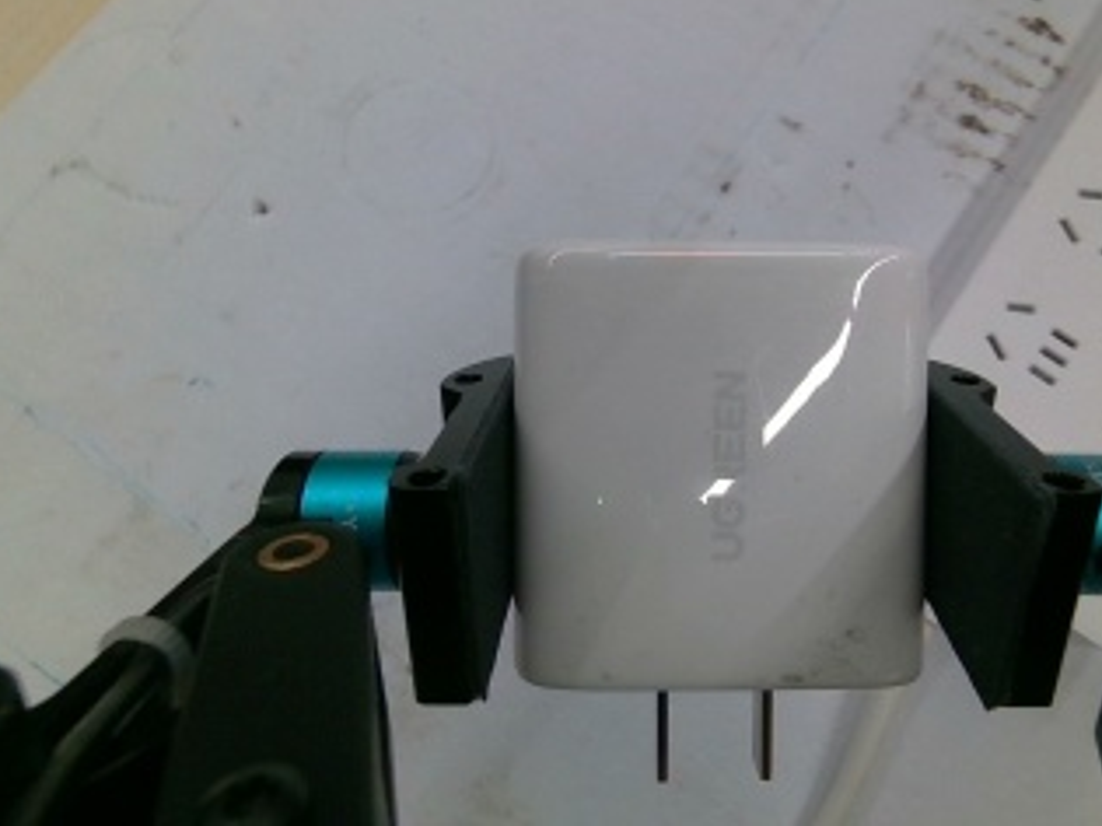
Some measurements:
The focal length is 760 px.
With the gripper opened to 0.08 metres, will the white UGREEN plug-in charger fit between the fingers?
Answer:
Yes
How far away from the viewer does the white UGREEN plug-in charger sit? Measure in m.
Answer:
Approximately 0.093 metres
